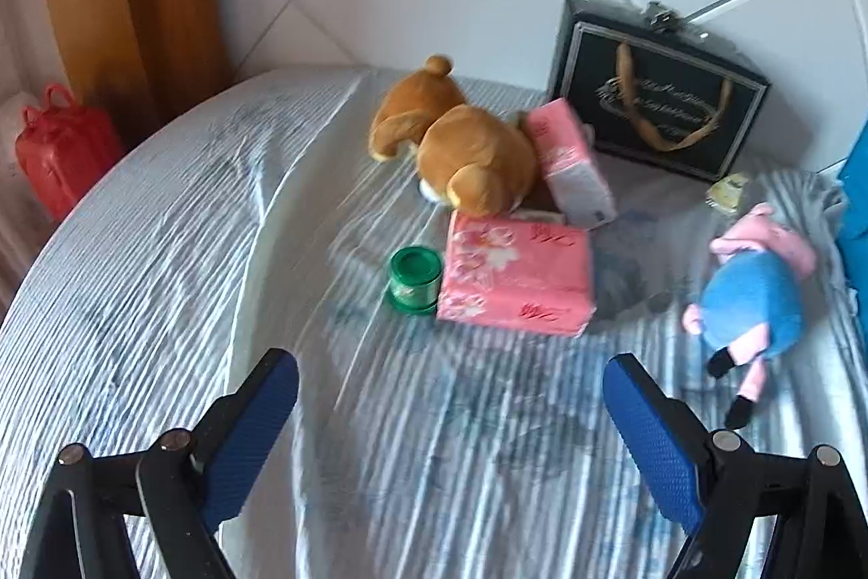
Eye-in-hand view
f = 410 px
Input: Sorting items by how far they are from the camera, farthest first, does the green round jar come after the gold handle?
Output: yes
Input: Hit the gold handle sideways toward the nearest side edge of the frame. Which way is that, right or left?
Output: right
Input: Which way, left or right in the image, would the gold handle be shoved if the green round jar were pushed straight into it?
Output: right
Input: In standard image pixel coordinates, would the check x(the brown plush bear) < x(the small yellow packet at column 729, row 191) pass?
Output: yes
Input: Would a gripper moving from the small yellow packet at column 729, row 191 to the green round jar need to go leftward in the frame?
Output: yes
